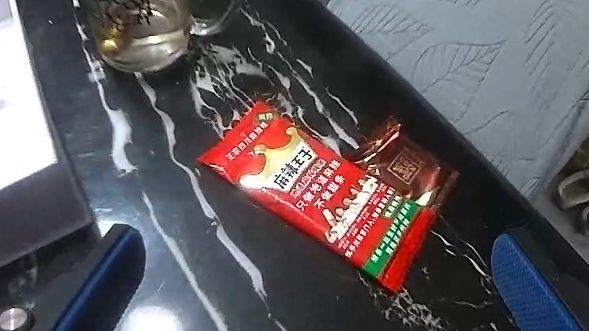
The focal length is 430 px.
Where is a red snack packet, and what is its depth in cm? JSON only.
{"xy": [264, 154], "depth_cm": 24.7}
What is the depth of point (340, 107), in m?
0.296
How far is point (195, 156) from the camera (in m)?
0.248
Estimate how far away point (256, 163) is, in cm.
24.2
